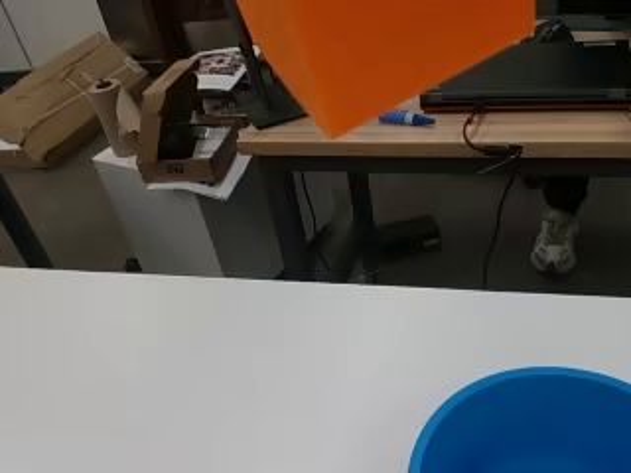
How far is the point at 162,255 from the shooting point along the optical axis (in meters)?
1.824

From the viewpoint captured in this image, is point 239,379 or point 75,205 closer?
point 239,379

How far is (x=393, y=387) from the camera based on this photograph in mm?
503

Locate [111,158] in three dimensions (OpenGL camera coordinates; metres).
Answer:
(-0.583, 0.220, -1.698)

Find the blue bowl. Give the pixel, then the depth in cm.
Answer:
[529,422], 39.4 cm

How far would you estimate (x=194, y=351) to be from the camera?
0.575m

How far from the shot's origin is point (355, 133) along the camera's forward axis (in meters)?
1.123

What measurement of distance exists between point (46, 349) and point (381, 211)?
67.12 inches

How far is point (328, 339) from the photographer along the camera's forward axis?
1.828ft

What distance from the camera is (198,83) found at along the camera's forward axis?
65.05 inches

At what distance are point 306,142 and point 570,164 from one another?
0.464m

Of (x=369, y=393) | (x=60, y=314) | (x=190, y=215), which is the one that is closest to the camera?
(x=369, y=393)

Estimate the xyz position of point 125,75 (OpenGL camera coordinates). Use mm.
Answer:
(-1150, 960, -3591)

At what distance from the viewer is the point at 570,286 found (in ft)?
5.808

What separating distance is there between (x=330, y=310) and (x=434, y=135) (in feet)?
1.882

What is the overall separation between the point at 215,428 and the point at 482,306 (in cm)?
26.2

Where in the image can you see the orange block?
(385, 50)

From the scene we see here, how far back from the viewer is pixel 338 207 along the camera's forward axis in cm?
221.5

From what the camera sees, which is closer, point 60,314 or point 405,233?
point 60,314
